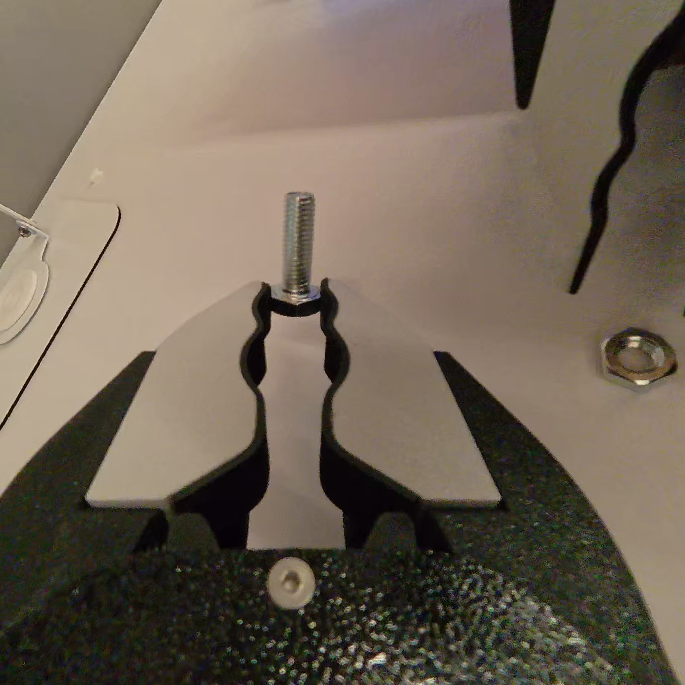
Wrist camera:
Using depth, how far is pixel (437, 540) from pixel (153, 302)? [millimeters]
235 mm.
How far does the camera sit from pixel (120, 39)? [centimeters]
44.0 cm.
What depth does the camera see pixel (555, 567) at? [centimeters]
6.2 cm.
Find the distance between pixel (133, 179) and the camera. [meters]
0.320 m.
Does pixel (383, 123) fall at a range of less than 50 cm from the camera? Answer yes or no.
Yes.
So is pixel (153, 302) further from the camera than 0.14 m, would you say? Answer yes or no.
Yes.
